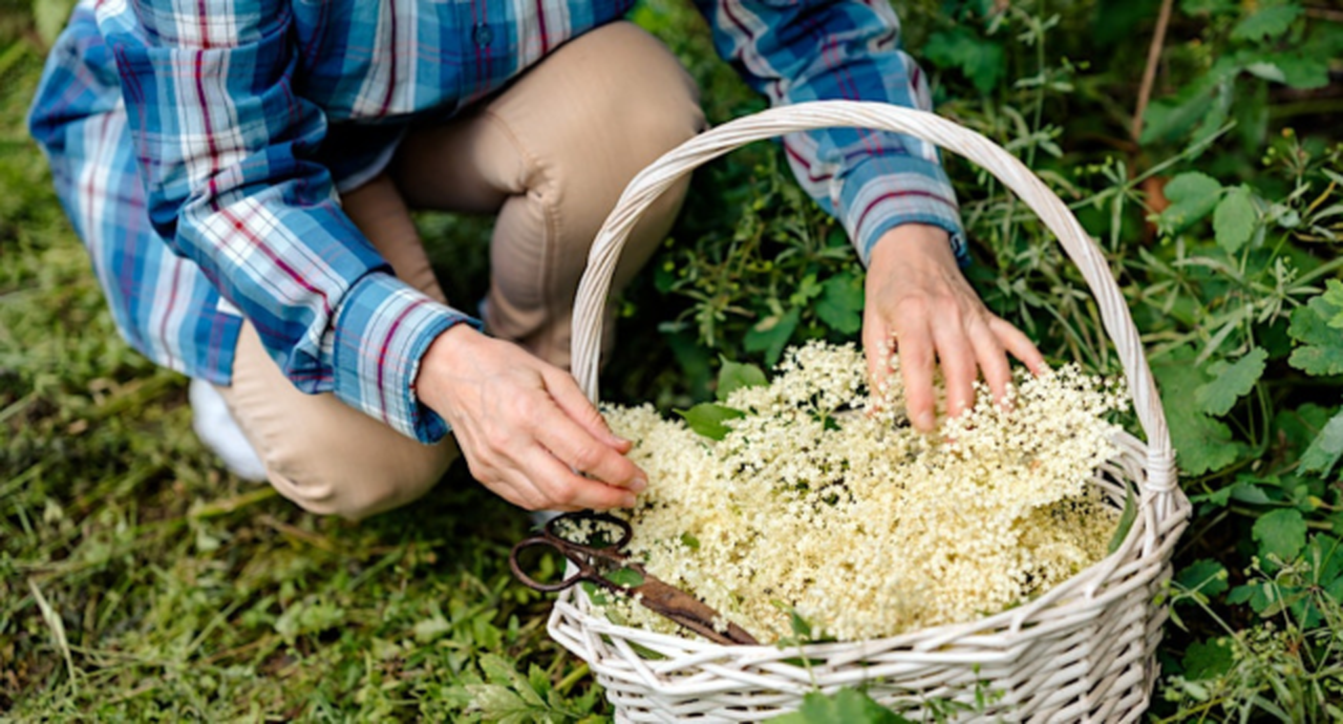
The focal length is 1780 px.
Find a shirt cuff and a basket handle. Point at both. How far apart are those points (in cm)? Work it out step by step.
Shirt cuff: at (389, 353), depth ≈ 132.4 cm
Basket handle: at (905, 126), depth ≈ 123.3 cm
Difference across the image ≈ 40.3 cm
Depth difference = 132.4 − 123.3 = 9.1 cm
Distance = √(difference across the image² + depth difference²) = √(40.3² + 9.1²) = 41.3 cm
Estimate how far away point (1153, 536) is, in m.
1.22
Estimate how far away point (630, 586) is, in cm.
128.8
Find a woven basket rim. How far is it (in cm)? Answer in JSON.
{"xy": [930, 632], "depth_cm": 116.6}
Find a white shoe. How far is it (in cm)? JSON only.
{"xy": [223, 433], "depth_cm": 173.5}
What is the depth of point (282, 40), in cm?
137.0
